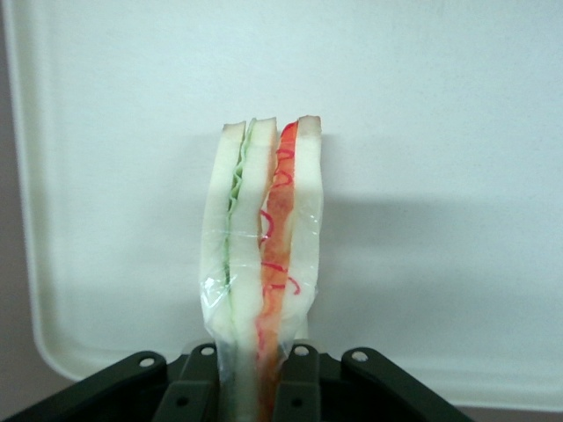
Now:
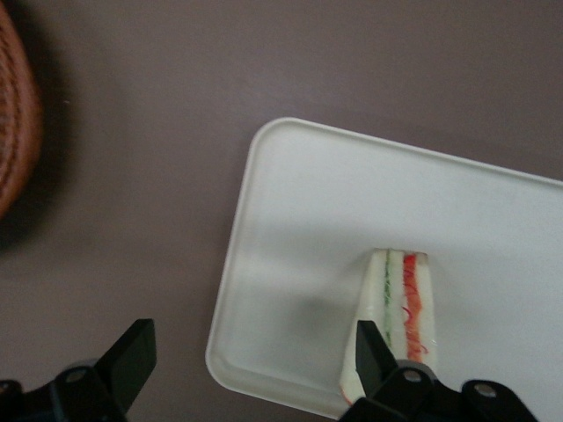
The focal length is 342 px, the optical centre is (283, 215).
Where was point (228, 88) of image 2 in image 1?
out of view
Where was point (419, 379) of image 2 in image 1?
on the gripper
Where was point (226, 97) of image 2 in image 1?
out of view
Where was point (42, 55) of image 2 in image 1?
out of view
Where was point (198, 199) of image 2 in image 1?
out of view
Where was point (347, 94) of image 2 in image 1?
out of view
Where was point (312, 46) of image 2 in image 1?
out of view
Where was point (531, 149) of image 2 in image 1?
out of view
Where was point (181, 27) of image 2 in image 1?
out of view
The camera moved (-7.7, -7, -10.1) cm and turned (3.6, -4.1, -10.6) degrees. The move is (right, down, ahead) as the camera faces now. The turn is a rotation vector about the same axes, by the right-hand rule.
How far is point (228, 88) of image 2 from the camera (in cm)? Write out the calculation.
Same point in image 1: out of view, so can't triangulate
Depth ~ 30.6 cm
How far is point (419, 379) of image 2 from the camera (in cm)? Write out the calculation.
Same point in image 1: it moves with the camera, so can't triangulate
Depth ~ 10.2 cm
